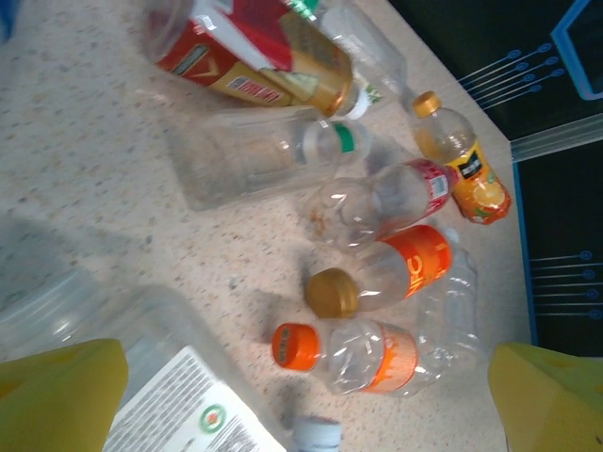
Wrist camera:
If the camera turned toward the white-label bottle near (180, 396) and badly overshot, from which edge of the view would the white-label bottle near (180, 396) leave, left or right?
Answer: right
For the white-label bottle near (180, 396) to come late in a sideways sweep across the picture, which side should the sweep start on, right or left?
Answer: right
